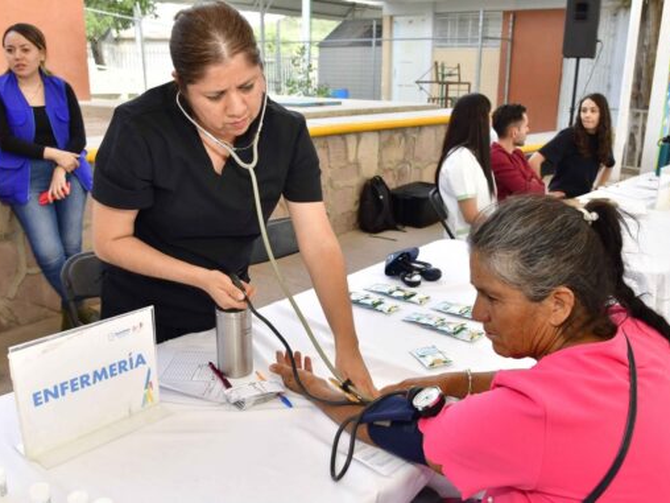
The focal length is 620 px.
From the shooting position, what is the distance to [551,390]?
77 centimetres

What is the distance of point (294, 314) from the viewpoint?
5.06 feet

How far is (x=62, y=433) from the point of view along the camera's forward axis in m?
0.97

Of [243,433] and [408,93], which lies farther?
[408,93]

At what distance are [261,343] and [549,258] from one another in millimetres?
718

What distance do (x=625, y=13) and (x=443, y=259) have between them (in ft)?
31.5

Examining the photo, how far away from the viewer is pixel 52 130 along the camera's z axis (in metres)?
2.66

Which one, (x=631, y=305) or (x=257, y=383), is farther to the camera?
(x=257, y=383)

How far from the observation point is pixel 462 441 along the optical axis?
837 mm

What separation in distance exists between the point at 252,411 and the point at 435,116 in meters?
4.46

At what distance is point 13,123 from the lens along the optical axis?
2.57 m

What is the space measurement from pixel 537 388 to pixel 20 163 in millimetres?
2448

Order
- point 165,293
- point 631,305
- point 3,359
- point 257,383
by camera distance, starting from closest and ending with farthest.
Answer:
point 631,305 < point 257,383 < point 165,293 < point 3,359

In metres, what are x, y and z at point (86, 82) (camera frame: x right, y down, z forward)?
(-2.67, -1.81, 6.62)

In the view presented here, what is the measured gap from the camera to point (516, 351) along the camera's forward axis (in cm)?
92

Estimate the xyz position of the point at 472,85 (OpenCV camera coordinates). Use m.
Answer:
(2.71, -3.26, 12.12)

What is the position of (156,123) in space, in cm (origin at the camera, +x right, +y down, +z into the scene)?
(-35, -25, 121)

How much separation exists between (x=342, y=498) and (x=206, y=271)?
465mm

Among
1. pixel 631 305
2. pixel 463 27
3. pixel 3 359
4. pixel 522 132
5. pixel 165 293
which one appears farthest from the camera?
pixel 463 27

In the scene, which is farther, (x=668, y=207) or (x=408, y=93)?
(x=408, y=93)

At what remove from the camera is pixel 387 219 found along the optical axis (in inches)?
188

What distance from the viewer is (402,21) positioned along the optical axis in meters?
13.4

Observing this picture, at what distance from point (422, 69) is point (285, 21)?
17.0 ft
